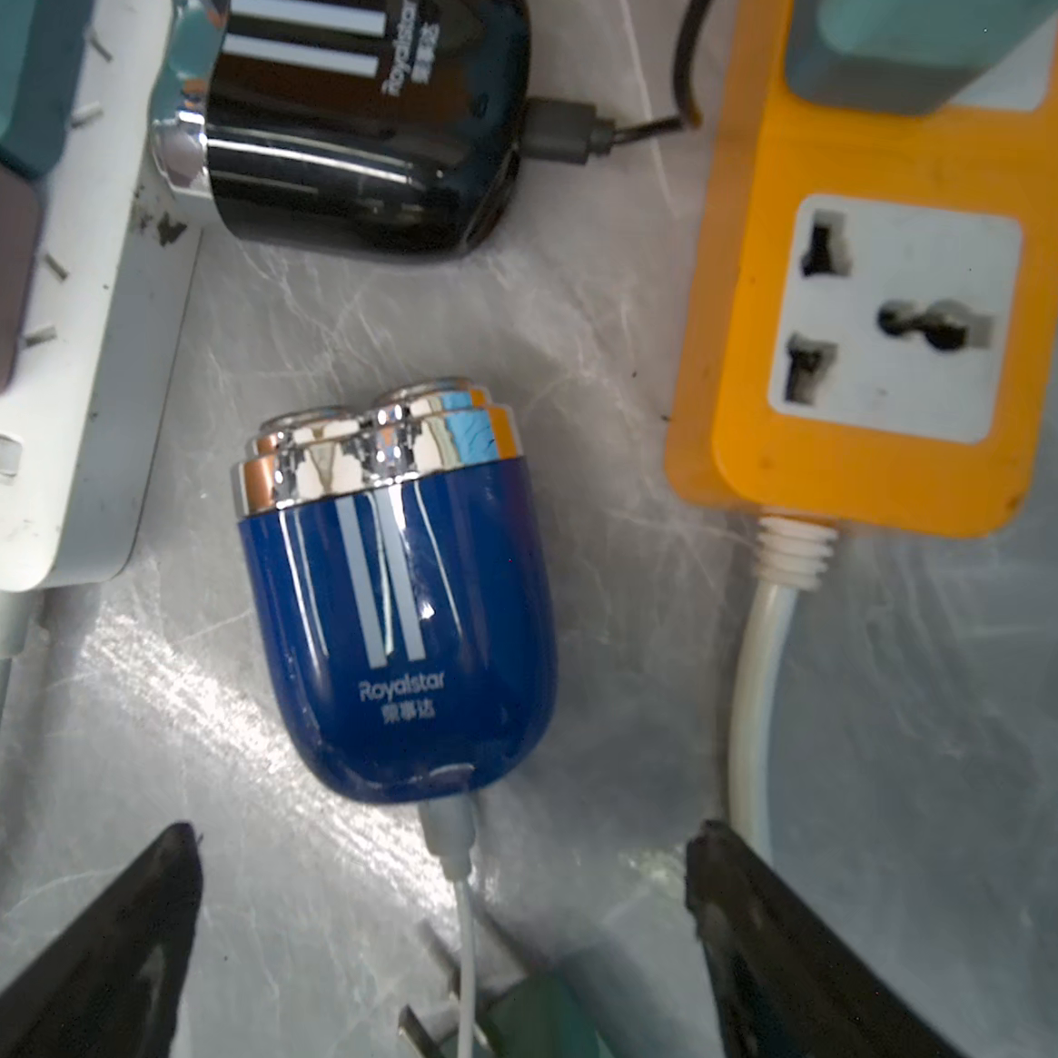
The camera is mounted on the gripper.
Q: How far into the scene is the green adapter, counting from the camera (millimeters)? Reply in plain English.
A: The distance from the camera to the green adapter is 127mm.
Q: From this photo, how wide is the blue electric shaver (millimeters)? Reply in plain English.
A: From the image, the width of the blue electric shaver is estimated at 52mm.
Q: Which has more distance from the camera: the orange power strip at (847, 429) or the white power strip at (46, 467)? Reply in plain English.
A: Comparing the white power strip at (46, 467) with the orange power strip at (847, 429), the object at greater depth is the white power strip.
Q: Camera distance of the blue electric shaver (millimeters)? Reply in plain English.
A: The estimated depth of the blue electric shaver from the camera is 106mm.
